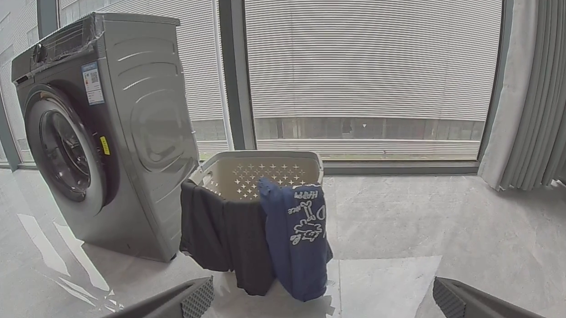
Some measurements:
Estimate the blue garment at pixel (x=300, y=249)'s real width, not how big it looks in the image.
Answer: Close to 15.0 centimetres.
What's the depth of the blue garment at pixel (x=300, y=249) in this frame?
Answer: That's 57.0 centimetres.
